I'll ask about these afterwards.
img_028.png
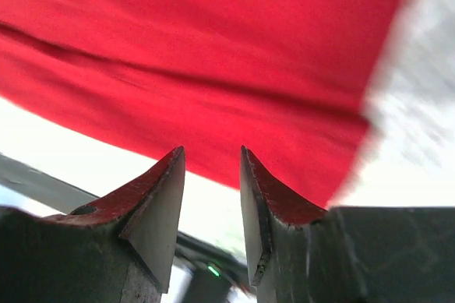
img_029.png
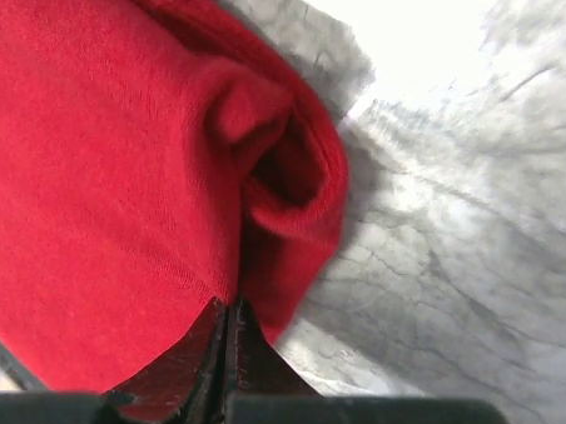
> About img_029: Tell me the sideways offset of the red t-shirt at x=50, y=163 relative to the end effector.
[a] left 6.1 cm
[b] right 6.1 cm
[a]
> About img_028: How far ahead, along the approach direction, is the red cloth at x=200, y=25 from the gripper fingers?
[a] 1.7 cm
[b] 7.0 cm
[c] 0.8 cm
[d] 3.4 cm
[b]
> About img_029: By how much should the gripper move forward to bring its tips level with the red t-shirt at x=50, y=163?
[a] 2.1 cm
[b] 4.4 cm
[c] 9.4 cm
[b]
